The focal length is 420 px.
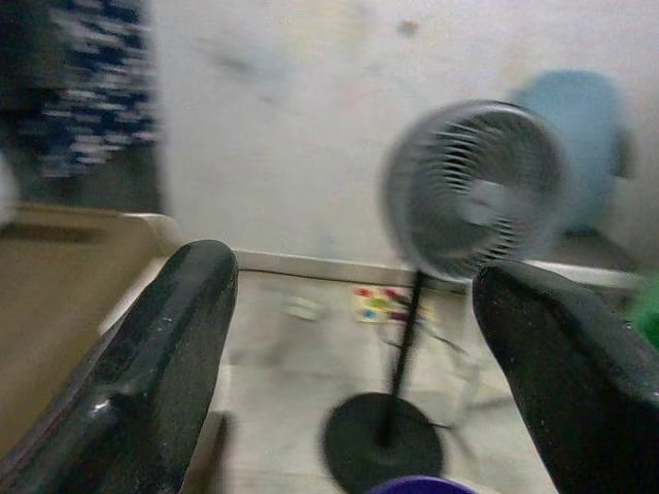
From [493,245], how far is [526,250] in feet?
0.160

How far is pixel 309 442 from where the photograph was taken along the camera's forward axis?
94.0 centimetres

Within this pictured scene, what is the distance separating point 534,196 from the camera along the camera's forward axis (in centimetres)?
58.4

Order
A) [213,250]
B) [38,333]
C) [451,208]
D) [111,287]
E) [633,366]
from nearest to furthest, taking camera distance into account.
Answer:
[633,366] < [213,250] < [38,333] < [111,287] < [451,208]

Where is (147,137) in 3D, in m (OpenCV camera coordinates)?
(-0.464, -0.271, 1.057)

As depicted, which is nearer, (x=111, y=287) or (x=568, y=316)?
(x=568, y=316)

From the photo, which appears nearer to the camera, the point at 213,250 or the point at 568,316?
the point at 568,316

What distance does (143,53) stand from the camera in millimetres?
1001

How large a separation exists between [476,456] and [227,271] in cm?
104.4

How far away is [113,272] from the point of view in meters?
0.306

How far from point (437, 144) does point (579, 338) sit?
0.504 m

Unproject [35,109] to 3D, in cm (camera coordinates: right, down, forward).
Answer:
(-54.5, -24.9, 77.3)

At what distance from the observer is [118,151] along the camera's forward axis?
109.5 cm

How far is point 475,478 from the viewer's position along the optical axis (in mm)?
907

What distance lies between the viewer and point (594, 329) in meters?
0.065

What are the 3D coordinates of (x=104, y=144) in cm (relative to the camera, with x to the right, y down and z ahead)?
(-52.8, -23.3, 97.3)

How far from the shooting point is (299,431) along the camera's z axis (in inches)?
37.68

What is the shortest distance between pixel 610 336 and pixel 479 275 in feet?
0.138

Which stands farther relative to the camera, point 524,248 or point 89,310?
point 524,248

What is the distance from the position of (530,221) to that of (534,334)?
578 mm

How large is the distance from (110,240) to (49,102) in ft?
2.060

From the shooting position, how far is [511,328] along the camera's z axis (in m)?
0.086

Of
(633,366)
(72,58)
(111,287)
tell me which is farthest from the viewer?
(72,58)
